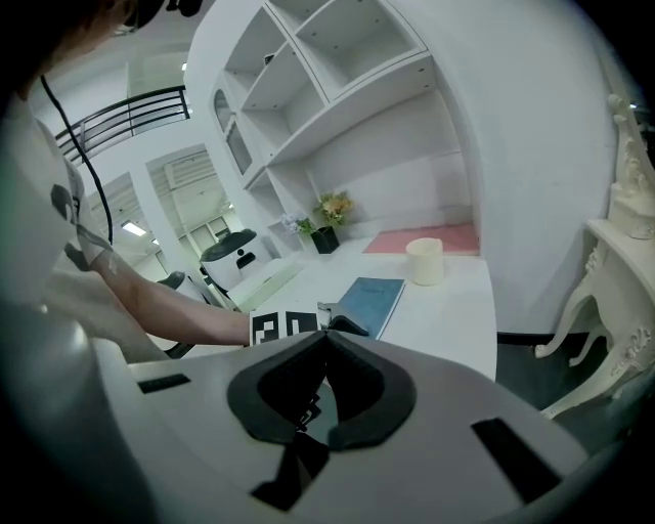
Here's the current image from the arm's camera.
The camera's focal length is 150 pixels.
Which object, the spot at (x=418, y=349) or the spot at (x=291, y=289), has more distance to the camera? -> The farther one is the spot at (x=291, y=289).
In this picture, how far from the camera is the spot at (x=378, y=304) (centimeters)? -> Depth: 34.4 centimeters.
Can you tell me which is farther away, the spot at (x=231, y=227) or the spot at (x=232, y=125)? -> The spot at (x=231, y=227) is further.
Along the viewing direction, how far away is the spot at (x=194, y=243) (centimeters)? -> 357.9 centimeters from the camera.
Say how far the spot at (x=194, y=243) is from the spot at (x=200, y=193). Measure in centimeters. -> The distance is about 137.3 centimeters.
